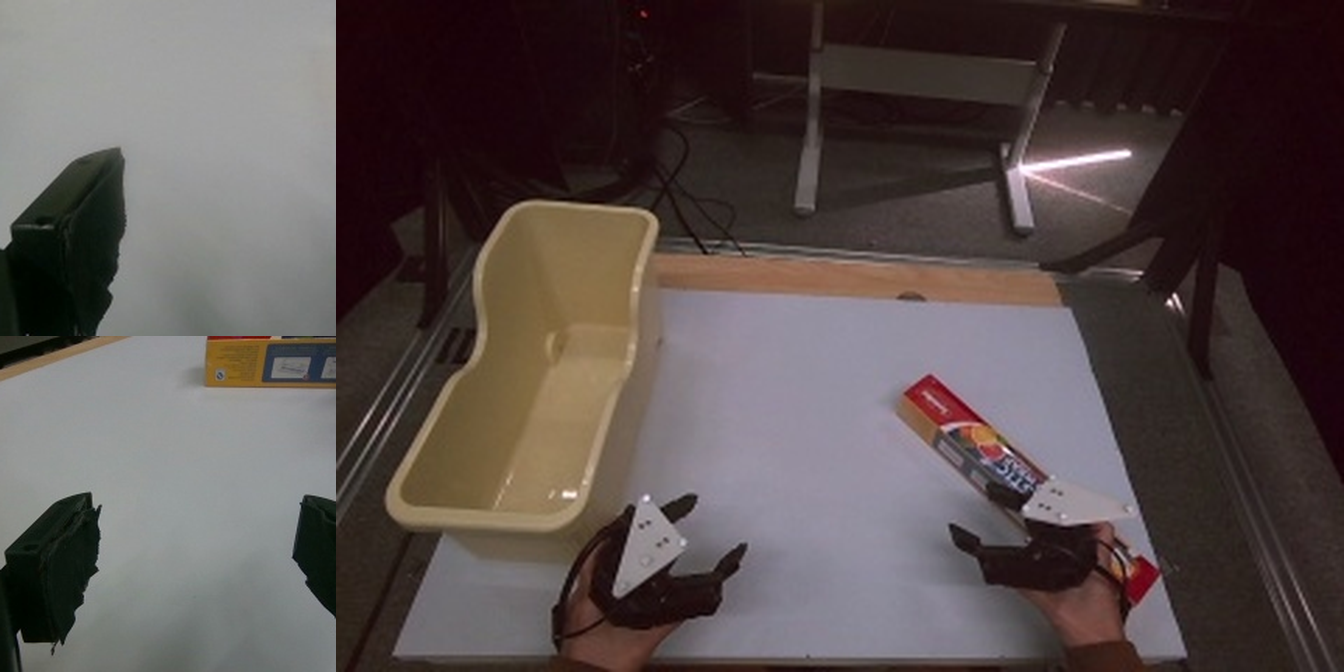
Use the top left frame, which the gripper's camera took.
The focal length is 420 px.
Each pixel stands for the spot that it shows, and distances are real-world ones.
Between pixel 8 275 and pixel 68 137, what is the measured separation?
0.16 m

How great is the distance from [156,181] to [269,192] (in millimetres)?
53

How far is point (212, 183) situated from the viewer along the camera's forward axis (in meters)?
0.20

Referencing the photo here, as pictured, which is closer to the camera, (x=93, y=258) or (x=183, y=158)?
(x=93, y=258)

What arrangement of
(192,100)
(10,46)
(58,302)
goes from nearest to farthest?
1. (58,302)
2. (192,100)
3. (10,46)

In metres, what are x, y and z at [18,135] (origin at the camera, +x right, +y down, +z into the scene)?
(-0.078, -0.017, 0.229)

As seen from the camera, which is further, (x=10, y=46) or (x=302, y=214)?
(x=10, y=46)

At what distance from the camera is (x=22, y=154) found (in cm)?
21.9

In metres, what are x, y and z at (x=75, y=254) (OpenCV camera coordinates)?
(-0.015, 0.015, 0.073)

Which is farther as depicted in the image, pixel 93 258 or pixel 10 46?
pixel 10 46

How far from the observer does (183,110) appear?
0.23 meters

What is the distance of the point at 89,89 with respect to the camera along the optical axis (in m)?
0.25

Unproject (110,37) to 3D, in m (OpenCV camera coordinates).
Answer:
(-0.037, -0.086, 0.277)

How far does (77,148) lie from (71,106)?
33 mm

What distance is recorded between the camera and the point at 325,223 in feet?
0.58

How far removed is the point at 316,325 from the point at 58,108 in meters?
0.17

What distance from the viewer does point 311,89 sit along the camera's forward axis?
0.23m

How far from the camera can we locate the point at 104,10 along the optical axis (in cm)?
29.8

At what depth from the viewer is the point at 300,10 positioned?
0.912 ft

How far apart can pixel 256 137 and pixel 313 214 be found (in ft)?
0.17

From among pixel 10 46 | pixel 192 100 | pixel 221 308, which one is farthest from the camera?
pixel 10 46

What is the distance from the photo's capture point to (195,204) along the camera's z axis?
7.46 inches

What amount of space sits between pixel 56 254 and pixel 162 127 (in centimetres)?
15.7
